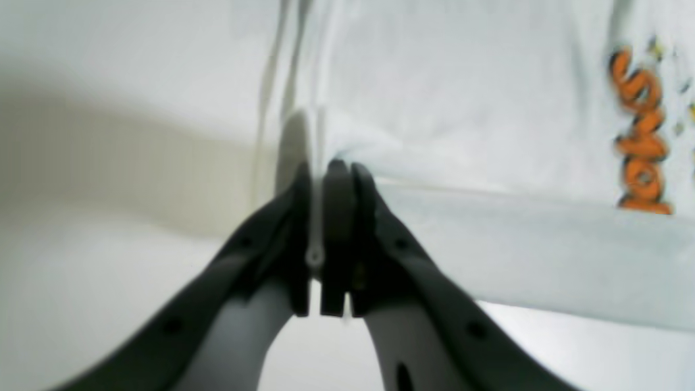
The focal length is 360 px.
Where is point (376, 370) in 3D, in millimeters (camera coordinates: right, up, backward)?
(15, -91, -184)

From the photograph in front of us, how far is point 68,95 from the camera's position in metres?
0.160

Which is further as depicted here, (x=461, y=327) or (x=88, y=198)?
(x=88, y=198)

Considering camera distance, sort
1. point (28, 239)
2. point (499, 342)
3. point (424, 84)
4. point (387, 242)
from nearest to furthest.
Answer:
point (499, 342)
point (387, 242)
point (28, 239)
point (424, 84)

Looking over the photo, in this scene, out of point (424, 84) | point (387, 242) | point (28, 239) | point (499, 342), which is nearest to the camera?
point (499, 342)

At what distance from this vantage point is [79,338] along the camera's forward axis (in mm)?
145

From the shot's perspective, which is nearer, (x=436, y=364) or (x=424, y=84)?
(x=436, y=364)

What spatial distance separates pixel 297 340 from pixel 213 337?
4.88 inches

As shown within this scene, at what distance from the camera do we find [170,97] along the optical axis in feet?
0.577

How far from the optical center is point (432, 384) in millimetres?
65

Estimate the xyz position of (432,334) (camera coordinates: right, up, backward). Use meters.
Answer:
(0.015, -0.025, -0.064)

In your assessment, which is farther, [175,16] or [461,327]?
[175,16]

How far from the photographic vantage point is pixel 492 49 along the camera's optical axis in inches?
9.78

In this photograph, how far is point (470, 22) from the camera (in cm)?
24.8

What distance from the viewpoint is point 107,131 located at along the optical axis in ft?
0.535

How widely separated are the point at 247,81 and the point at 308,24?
5.1 cm

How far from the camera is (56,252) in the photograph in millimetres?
148

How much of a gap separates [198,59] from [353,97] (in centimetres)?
8.7

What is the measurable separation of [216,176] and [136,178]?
36 mm

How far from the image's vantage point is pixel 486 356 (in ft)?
0.189

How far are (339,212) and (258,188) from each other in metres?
0.098

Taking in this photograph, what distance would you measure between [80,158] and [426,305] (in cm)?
16.8

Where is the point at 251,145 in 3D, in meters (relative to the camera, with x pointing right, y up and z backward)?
(-0.050, 0.026, -0.185)
